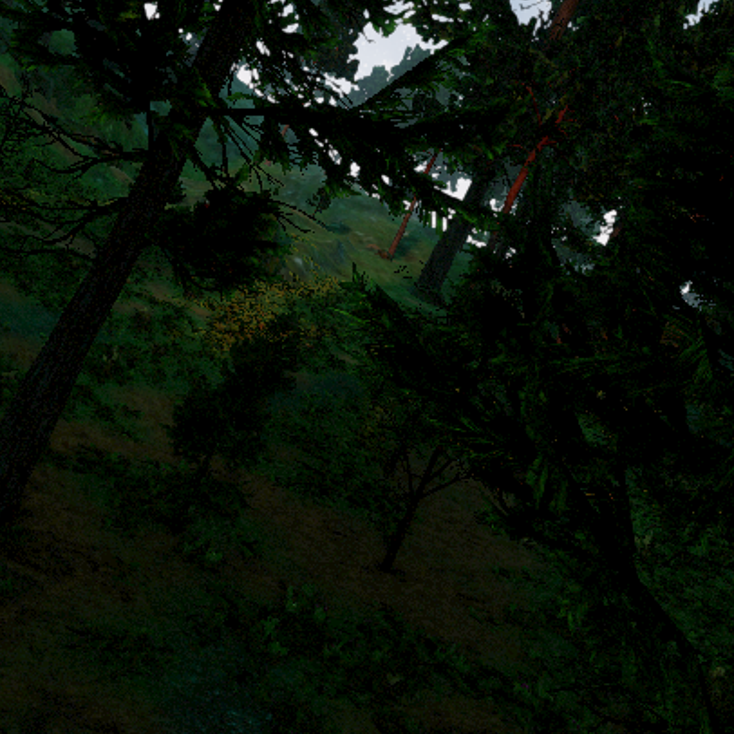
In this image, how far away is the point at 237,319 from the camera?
25.3 meters

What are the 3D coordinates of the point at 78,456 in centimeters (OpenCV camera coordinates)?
(-561, 170, 1107)

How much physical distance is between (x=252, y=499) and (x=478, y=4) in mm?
39685

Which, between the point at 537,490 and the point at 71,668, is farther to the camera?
the point at 71,668

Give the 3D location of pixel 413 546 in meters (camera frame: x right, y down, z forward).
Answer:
(1.01, 4.07, 13.88)

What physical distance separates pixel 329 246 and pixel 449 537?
3053cm

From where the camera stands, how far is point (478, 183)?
134 ft

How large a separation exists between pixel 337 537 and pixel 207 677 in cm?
612

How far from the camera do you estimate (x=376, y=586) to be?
11547 mm

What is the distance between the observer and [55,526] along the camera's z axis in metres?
8.74

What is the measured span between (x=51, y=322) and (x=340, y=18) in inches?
527

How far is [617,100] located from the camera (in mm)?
35783

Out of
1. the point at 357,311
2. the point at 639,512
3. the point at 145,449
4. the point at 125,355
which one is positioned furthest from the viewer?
the point at 639,512

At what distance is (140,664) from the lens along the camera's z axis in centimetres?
637

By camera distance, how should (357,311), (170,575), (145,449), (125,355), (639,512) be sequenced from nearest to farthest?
1. (357,311)
2. (170,575)
3. (145,449)
4. (125,355)
5. (639,512)

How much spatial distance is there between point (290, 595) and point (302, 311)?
21588mm

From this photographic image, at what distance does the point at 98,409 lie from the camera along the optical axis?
13.9 metres

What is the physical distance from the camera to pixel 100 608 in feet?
23.7

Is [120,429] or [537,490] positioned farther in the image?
[120,429]

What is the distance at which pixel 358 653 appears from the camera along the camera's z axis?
886cm

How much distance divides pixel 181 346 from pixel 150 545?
11262mm

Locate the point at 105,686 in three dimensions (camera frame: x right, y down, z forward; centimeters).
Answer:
(-259, 311, 585)
